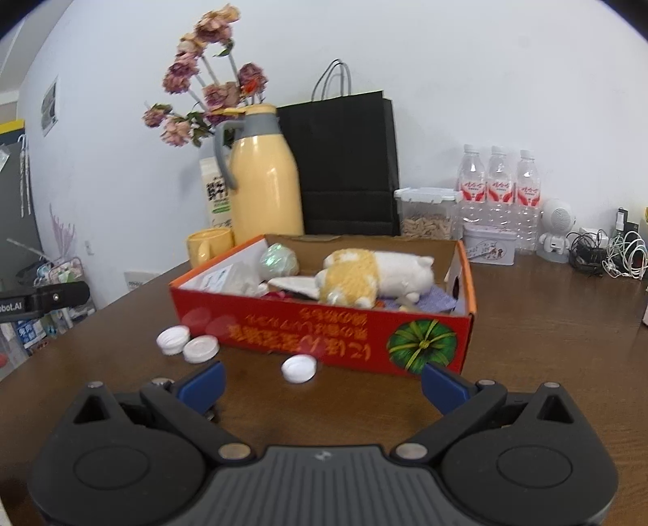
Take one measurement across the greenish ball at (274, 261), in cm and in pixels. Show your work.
Physical size ≈ 6.4 cm
Endpoints: (257, 265), (296, 257)
Apparent size = √((296 - 257)² + (265 - 257)²) = 40 px
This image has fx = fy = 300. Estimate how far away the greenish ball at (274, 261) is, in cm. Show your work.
Depth = focal length · physical size / apparent size = 300 · 6.4 / 40 = 48.0 cm
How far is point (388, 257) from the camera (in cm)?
32.1
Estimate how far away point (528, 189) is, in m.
0.485
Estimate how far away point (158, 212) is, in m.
0.968
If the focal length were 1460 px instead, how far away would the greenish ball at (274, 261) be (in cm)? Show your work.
Depth = focal length · physical size / apparent size = 1460 · 6.4 / 40 = 233.6 cm
